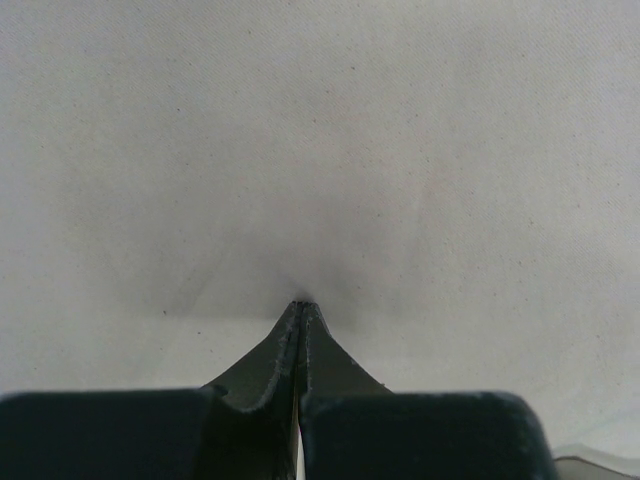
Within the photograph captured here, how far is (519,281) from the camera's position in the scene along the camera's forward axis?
0.468ft

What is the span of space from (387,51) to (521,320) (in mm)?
110

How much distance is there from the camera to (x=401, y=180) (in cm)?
12.7

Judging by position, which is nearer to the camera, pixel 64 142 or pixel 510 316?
pixel 64 142

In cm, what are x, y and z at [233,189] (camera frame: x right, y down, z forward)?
(-3.1, -1.8, 12.9)

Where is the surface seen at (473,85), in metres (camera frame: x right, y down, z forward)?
(0.044, -0.047, 0.115)

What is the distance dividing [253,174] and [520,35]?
0.290ft

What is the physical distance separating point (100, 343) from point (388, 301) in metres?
0.118

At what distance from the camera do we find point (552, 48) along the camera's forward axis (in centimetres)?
11.0

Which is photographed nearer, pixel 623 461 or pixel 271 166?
pixel 271 166

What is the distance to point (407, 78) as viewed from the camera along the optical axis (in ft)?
0.374

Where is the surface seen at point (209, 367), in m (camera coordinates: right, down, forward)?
(-0.049, 0.052, 0.162)

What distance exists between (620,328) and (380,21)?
0.145 m

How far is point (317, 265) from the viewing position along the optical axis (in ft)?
0.462

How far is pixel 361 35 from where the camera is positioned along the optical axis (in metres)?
0.109

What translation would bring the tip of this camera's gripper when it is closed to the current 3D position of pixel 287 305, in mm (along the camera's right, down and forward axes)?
(-7, -1, 0)

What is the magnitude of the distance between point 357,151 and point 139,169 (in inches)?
2.80

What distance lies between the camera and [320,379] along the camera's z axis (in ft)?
0.257

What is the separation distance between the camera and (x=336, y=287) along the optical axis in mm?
145

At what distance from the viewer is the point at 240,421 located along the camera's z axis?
42 millimetres

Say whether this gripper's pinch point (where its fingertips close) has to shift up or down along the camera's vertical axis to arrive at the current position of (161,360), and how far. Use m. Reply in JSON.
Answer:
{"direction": "down", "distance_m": 0.024}

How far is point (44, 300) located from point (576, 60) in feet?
0.656

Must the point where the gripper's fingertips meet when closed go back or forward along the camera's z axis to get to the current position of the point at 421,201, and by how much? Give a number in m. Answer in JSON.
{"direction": "back", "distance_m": 0.018}

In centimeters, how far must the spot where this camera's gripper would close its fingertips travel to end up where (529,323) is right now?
8.8

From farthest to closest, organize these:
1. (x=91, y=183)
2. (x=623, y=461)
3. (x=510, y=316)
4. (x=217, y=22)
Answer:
(x=623, y=461) > (x=510, y=316) > (x=91, y=183) > (x=217, y=22)

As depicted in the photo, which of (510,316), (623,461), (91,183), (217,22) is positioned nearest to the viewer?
(217,22)
